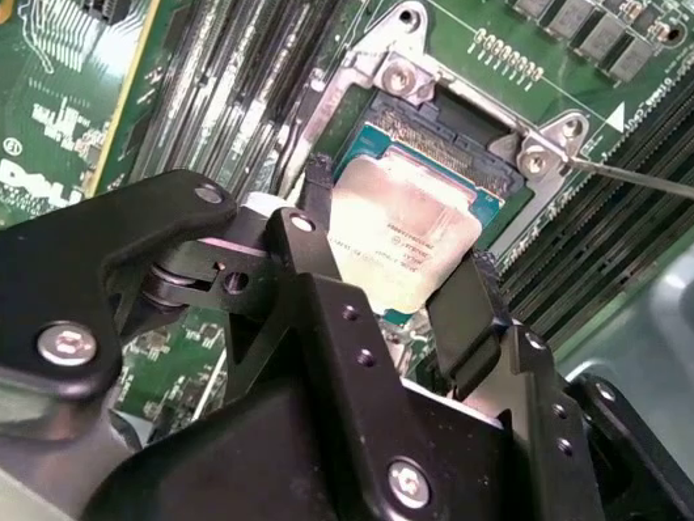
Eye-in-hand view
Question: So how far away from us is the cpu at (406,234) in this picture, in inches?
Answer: 5.7 inches

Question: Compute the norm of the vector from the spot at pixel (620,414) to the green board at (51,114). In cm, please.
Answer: 16.5 centimetres

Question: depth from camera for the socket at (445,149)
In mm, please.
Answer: 149 millimetres

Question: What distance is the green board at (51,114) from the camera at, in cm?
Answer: 14.8 centimetres

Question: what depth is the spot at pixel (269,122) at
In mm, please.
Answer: 147 millimetres

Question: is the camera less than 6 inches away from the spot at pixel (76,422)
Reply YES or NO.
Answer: YES

